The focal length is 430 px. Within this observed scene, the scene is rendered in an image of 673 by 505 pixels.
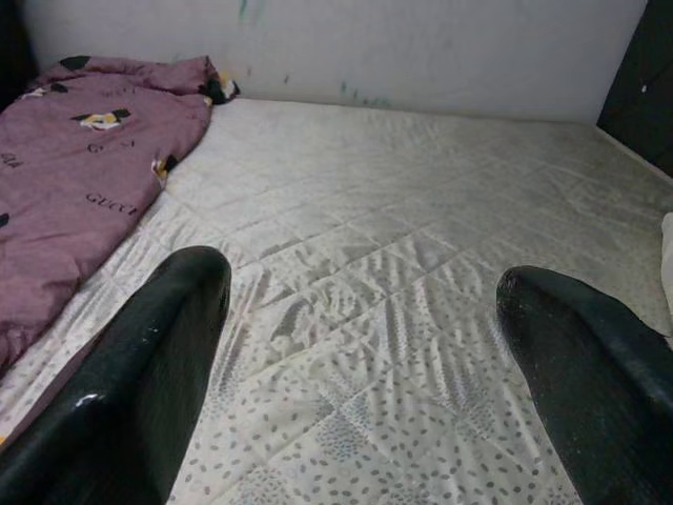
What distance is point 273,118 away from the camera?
1208 millimetres

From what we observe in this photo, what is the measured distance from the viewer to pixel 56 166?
0.84 meters

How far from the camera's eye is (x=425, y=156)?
1.07 metres

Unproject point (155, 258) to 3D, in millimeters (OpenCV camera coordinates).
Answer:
(-287, 7, 675)

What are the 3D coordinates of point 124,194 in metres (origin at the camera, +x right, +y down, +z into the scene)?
(-0.387, -0.109, 0.777)

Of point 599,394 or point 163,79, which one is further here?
point 163,79

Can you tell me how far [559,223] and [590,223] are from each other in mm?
68

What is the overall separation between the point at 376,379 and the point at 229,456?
0.608ft

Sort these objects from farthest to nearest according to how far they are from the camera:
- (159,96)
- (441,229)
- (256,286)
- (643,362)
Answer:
(159,96), (441,229), (256,286), (643,362)

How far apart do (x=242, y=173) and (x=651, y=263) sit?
2.648ft

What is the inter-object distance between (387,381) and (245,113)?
959 mm

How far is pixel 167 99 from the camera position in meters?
1.16

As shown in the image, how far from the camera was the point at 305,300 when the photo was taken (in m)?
0.62

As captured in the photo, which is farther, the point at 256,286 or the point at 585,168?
the point at 585,168

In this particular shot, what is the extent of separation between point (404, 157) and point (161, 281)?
1.02 m

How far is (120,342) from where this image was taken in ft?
0.21

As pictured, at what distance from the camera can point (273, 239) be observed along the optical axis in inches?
28.86

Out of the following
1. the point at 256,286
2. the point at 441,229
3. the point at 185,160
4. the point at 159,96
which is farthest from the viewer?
the point at 159,96

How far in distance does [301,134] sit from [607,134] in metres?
0.92

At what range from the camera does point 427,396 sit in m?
0.50

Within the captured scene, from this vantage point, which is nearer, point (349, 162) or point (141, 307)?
point (141, 307)

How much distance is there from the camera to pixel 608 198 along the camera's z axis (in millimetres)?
954

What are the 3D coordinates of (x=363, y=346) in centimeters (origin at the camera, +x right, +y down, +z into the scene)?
(3.3, 12.0, 55.4)
